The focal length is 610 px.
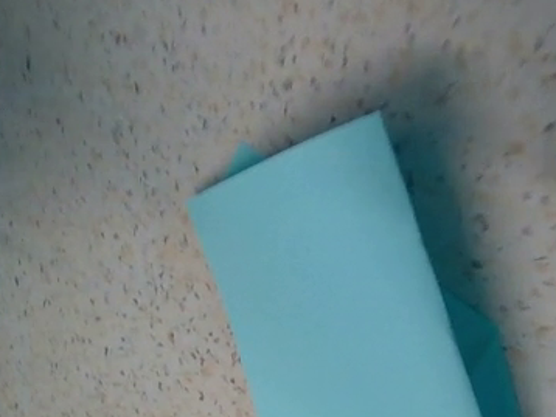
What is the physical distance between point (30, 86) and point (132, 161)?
72 millimetres

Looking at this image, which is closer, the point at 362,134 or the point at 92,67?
the point at 362,134

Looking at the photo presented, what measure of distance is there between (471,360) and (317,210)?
0.058 metres

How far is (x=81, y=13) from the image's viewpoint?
0.241 metres

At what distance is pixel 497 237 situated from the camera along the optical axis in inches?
5.65

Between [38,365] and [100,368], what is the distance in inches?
2.21

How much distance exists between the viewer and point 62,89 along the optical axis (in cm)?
25.6

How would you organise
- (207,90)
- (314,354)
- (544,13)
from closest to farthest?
(544,13), (314,354), (207,90)

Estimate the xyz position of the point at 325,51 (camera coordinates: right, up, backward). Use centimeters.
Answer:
(1.3, 4.2, -17.0)

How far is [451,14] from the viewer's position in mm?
146

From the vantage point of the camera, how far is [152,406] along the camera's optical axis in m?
0.247

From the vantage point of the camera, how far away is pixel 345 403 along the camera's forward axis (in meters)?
0.176

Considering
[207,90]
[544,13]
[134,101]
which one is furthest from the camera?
[134,101]

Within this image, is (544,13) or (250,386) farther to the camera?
(250,386)

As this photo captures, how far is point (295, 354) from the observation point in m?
0.188

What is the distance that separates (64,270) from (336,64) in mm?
167

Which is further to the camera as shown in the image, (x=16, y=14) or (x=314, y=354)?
(x=16, y=14)

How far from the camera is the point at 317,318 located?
0.578 feet

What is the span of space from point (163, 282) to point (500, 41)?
147 mm

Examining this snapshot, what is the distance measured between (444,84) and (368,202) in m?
0.035

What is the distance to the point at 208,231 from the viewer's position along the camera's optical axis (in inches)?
8.14

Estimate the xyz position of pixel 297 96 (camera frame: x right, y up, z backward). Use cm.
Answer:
(0.6, 3.2, -17.9)

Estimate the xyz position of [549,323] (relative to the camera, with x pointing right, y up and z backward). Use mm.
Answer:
(64, -27, -137)
